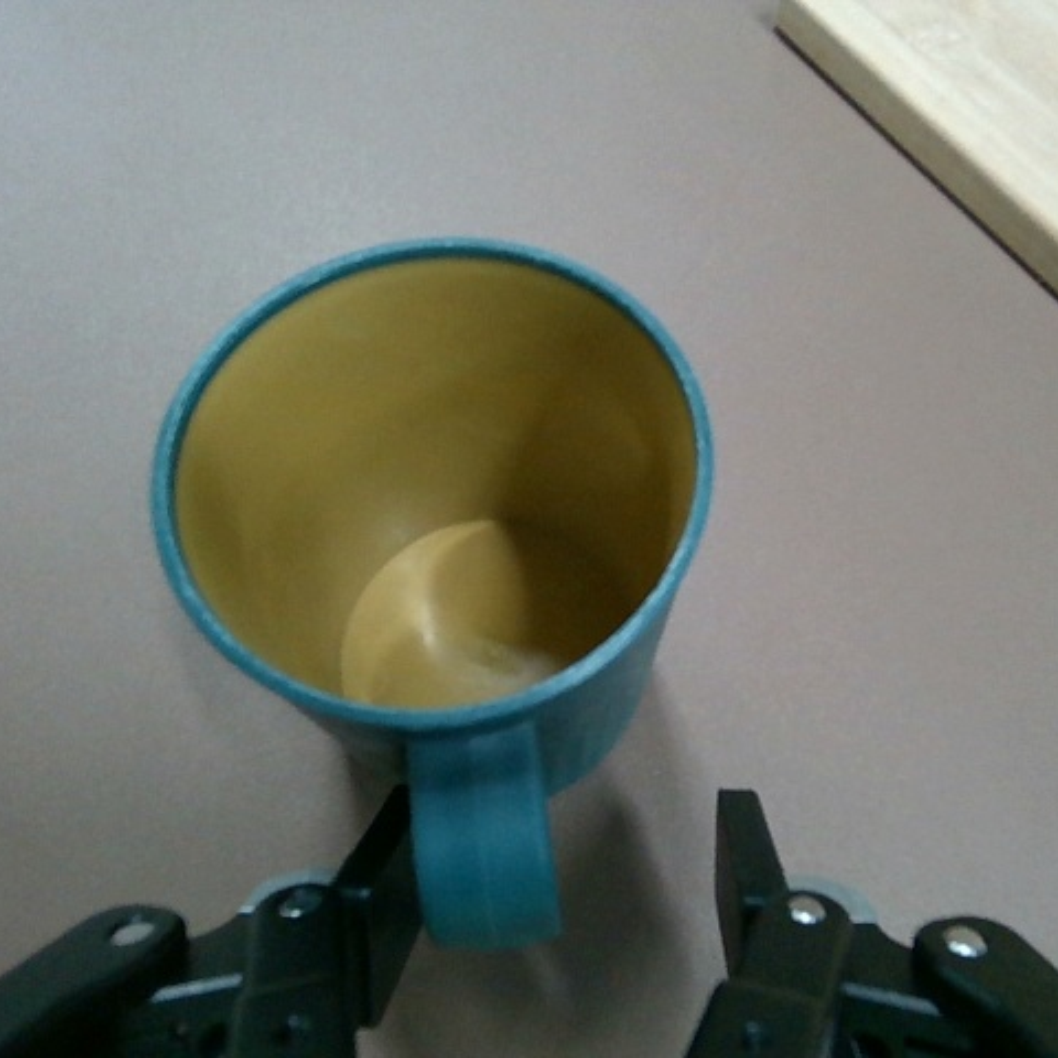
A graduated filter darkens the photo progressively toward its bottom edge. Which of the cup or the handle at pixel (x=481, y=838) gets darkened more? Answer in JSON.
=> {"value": "the handle"}
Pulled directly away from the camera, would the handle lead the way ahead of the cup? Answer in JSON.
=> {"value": "no"}
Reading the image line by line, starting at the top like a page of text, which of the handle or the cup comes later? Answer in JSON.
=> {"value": "the handle"}
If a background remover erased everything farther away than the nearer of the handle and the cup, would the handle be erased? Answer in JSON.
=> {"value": "no"}
